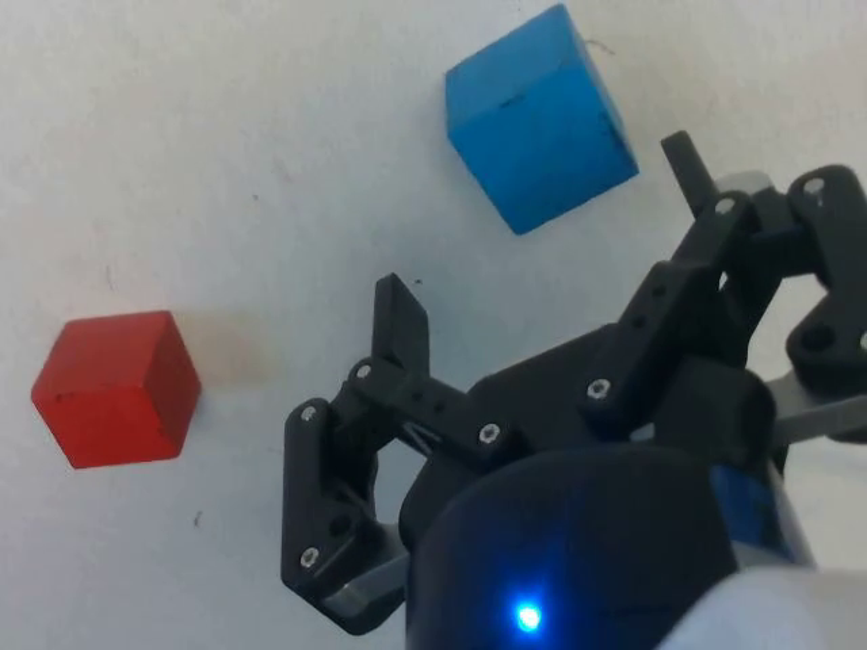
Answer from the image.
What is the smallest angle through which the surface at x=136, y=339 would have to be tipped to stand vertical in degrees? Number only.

0

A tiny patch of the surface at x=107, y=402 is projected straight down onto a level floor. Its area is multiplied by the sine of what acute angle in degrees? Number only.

90

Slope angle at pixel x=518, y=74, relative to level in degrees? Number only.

88

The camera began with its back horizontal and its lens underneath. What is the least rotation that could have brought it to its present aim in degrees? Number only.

39

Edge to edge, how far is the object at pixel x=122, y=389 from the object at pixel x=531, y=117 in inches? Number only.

6.6

